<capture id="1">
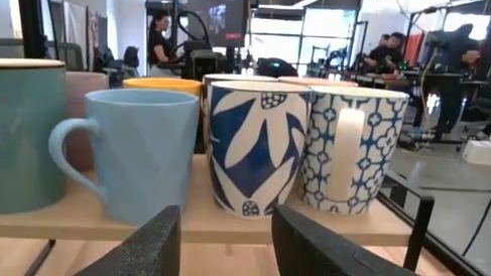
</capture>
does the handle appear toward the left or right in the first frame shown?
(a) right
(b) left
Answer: (a)
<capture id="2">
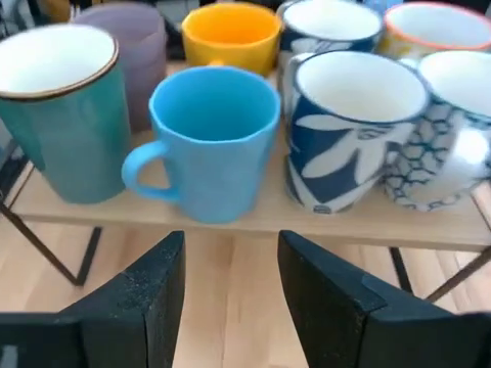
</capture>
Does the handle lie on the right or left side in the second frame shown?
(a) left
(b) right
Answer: (a)
